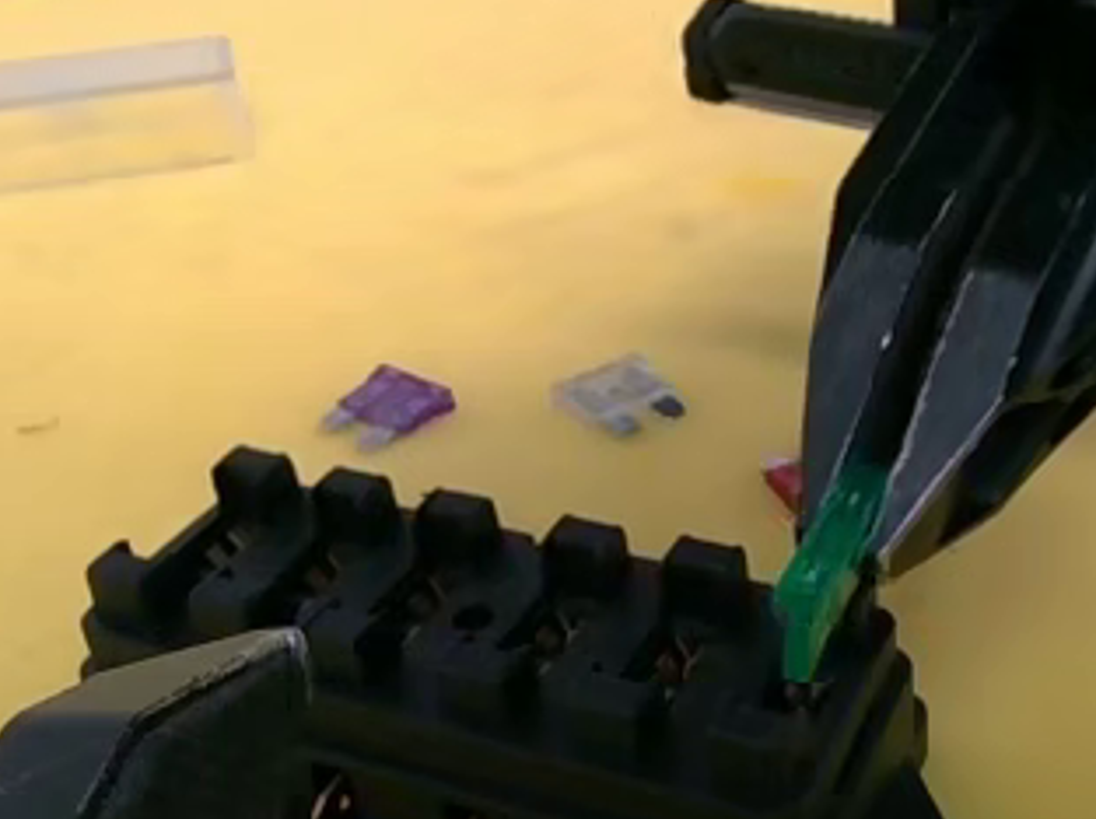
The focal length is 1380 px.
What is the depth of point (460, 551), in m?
0.160
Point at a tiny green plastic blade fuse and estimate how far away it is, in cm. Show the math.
Location: (814, 586)
Edge pixels: (784, 651), (870, 471)
Size in pixels = √((870 - 784)² + (651 - 471)²) = 199 px
Actual size ≈ 2.0 cm
Depth = focal length · actual size / size in pixels = 1380 · 2.0 / 199 = 13.9 cm
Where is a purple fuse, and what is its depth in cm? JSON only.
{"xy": [393, 404], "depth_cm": 24.2}
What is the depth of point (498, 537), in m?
0.163
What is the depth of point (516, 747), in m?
0.133
